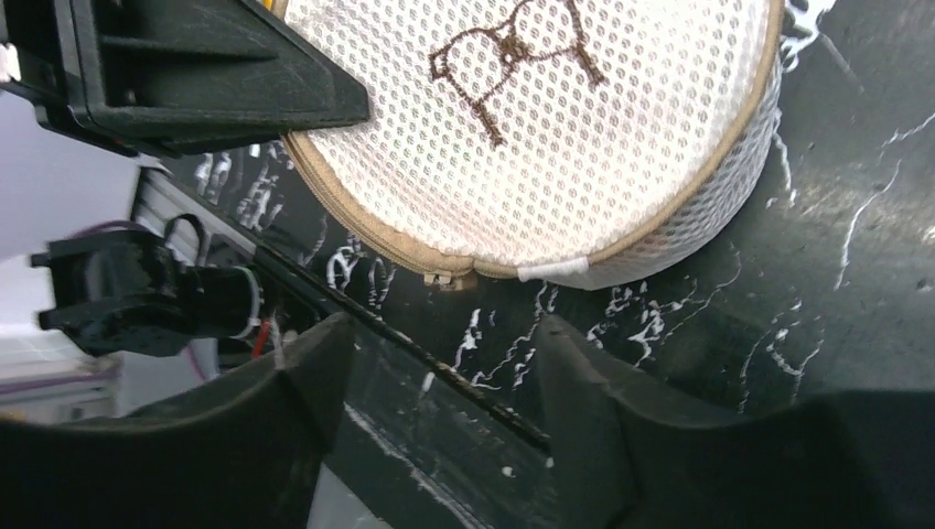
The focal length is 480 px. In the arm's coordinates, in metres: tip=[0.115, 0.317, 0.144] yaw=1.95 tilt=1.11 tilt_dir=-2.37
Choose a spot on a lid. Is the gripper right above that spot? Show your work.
Lid: at (518, 50)
Where the gripper would land: (600, 320)
Gap right in the image ≈ 0.019 m, after correcting for the viewing angle (in raw pixels, the point is left of the landing spot)
Gap up in the image ≈ 0.091 m
Image right, in the arm's axes = (cos(yaw), sin(yaw)) = (cos(1.95), sin(1.95)) = (-0.370, 0.929)
Image up, in the arm's axes = (-sin(yaw), cos(yaw)) = (-0.929, -0.370)
Move = gap right × image right + gap up × image up = 0.019 × (-0.370, 0.929) + 0.091 × (-0.929, -0.370) = (-0.092, -0.016) m
Target = tip + move = (0.115, 0.317) + (-0.092, -0.016) = (0.023, 0.301) m
Length of the move = √((-0.092)² + (-0.016)²) = 0.093 m
Lined up (within 0.02 m)? 0.093 ≥ 0.02, so no
